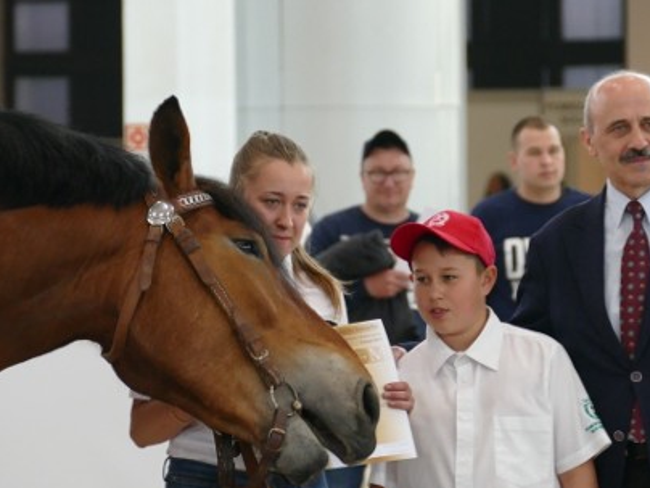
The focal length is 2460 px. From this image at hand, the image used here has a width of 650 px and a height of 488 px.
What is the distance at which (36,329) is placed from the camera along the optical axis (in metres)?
4.34

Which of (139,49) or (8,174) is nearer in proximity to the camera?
(8,174)

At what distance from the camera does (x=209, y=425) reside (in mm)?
4316

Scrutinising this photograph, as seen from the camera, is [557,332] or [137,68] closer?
[557,332]

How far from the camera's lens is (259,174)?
534 centimetres

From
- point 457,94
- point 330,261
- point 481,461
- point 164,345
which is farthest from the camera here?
point 457,94

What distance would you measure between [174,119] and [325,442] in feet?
1.99

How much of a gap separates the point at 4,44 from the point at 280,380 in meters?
25.6

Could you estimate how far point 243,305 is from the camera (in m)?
4.21

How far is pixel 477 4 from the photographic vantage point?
28197mm

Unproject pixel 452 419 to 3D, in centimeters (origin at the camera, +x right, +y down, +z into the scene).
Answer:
(27, 37, 516)

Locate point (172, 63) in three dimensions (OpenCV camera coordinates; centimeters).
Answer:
(-99, -117, 1599)

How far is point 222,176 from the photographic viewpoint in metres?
15.5

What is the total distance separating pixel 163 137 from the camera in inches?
170

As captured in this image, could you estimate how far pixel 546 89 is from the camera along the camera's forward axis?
28.3 meters

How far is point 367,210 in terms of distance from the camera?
31.5ft

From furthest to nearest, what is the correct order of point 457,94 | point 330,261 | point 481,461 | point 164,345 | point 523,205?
point 457,94
point 523,205
point 330,261
point 481,461
point 164,345

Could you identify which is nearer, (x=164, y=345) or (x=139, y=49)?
(x=164, y=345)

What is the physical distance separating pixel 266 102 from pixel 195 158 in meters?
0.64

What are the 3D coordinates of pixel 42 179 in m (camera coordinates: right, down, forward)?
(-0.49, -0.11, 4.28)

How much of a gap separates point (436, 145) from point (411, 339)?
22.3 feet

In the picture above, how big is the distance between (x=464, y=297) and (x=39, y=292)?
3.78 ft

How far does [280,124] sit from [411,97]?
86 centimetres
